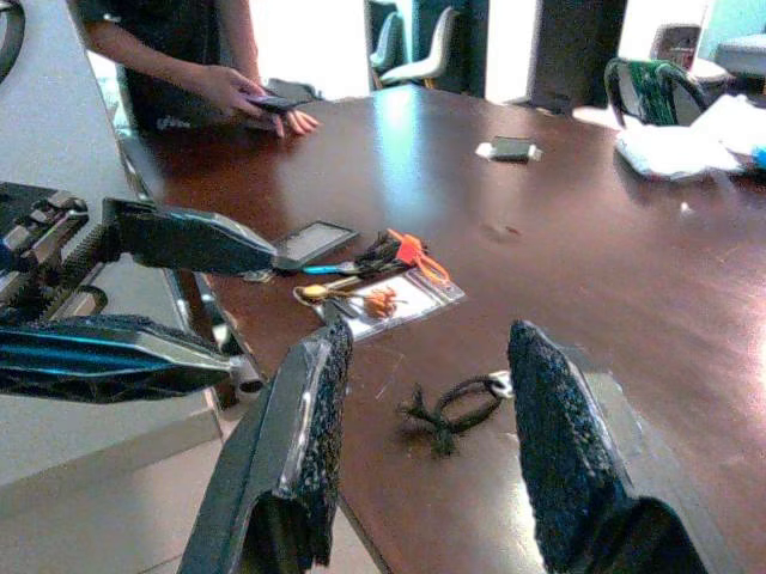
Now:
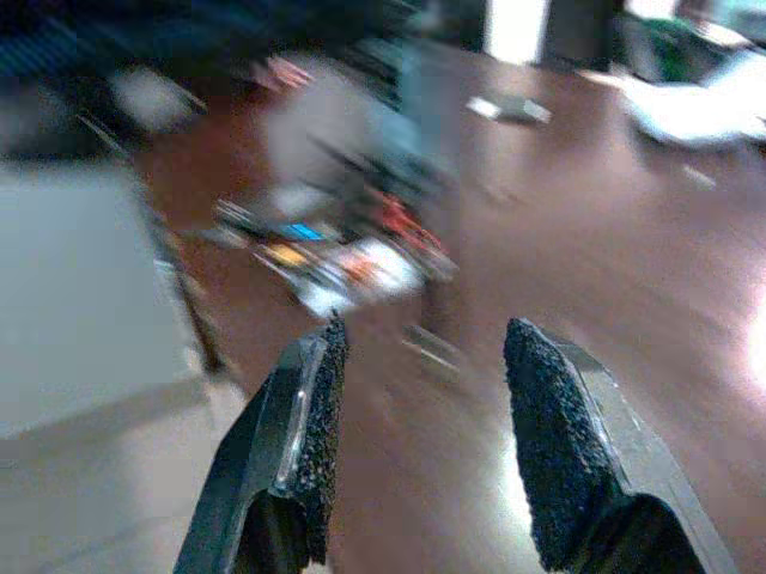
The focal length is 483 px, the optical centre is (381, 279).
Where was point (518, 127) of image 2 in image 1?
[517, 166]
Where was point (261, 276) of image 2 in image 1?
[289, 308]
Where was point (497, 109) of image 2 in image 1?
[497, 150]
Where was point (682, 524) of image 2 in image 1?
on the gripper
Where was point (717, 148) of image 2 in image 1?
[697, 182]
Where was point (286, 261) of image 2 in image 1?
[311, 294]
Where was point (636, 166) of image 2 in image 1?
[628, 201]
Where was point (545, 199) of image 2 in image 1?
[545, 232]
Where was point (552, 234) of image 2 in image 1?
[552, 265]
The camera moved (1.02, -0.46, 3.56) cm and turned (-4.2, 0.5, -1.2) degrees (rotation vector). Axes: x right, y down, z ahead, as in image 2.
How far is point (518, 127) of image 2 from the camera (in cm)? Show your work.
Same point in image 1: (517, 166)
Lens distortion: small
Corrected for the turn = (517, 166) rotated by (4.2, -0.5, 1.2) degrees = (518, 131)
Disparity in y = 131 − 127 = 4 px, too small to triangulate
Estimated depth ≈ 61.2 cm
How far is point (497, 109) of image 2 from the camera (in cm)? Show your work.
Same point in image 1: (497, 150)
Lens distortion: small
Corrected for the turn = (497, 150) rotated by (4.2, -0.5, 1.2) degrees = (498, 114)
Disparity in y = 114 − 109 = 5 px, too small to triangulate
Estimated depth ≈ 65.9 cm
